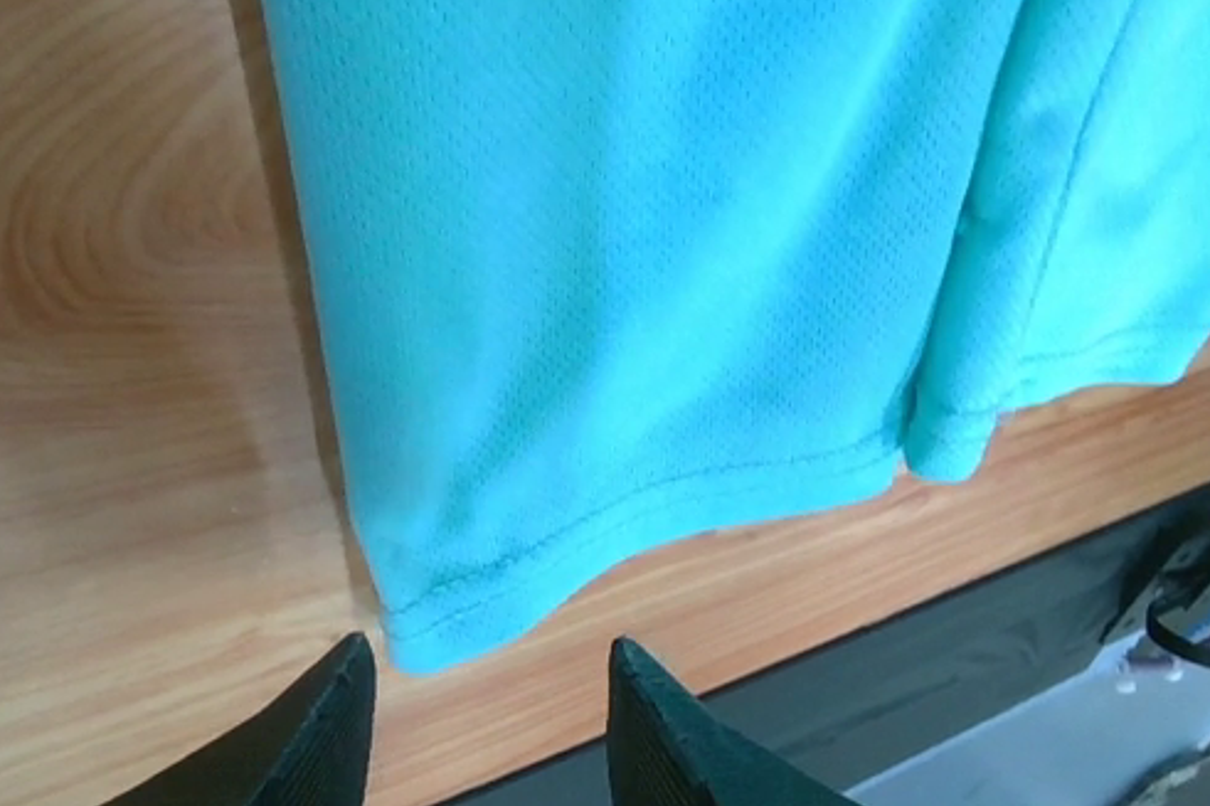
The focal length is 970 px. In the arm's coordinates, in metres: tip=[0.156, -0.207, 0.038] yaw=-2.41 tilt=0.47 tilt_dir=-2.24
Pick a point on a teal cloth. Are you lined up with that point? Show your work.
Teal cloth: at (701, 230)
Going straight down, the gripper lands at: (426, 564)
Error right in the picture ≈ 0.048 m
Error up in the picture ≈ 0.050 m
Picture right, in the arm's axes = (cos(yaw), sin(yaw)) = (cos(-2.41), sin(-2.41)) = (-0.744, -0.668)
Picture up, in the arm's axes = (-sin(yaw), cos(yaw)) = (0.668, -0.744)
Move = error right · picture right + error up · picture up = 0.048 · (-0.744, -0.668) + 0.050 · (0.668, -0.744) = (-0.002, -0.069) m
Goal = tip + move = (0.156, -0.207) + (-0.002, -0.069) = (0.154, -0.276) m
Length of the move = √((-0.002)² + (-0.069)²) = 0.069 m
Lined up (within 0.02 m)? 0.069 ≥ 0.02, so no
